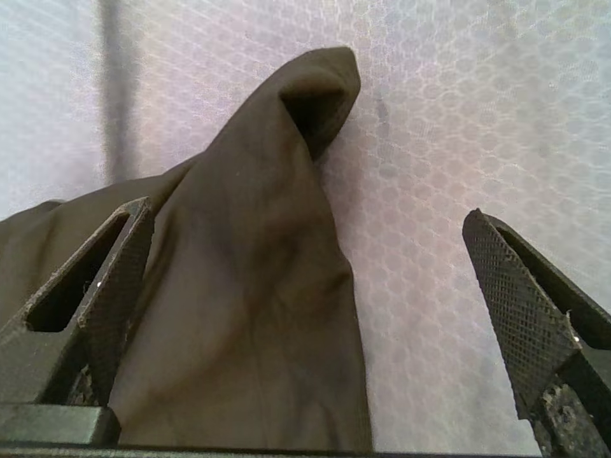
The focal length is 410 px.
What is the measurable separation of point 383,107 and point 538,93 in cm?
5.9

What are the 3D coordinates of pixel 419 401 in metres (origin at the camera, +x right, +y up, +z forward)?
(0.043, -0.065, 0.158)

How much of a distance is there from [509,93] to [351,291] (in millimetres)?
101

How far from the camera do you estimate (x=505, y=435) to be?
0.151 meters

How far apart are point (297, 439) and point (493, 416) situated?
73 millimetres

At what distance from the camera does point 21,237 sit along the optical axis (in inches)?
7.42

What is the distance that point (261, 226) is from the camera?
156 mm

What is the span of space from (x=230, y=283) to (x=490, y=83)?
0.437ft

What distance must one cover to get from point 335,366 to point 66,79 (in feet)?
0.642

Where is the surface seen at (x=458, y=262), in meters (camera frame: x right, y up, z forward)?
(0.059, -0.013, 0.162)

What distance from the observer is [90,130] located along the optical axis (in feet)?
0.661

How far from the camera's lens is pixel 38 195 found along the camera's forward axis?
0.671 ft

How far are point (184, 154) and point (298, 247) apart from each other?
78 mm

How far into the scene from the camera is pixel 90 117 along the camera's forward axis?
0.662ft

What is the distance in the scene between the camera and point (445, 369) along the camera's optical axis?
15.7 cm

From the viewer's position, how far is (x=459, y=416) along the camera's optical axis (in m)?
0.154

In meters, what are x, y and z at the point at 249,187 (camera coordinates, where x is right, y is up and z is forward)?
(-0.021, 0.016, 0.155)

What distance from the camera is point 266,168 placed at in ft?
0.500
